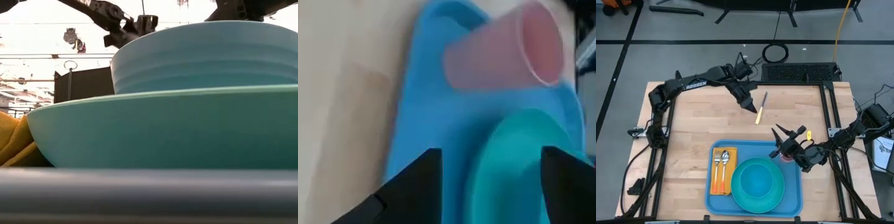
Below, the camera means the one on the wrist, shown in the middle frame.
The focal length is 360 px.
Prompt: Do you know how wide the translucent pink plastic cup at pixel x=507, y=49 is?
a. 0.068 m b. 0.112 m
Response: a

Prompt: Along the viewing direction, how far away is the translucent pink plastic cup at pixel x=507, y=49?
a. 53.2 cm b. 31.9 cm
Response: b

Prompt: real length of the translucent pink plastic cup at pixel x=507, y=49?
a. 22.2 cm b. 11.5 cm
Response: b

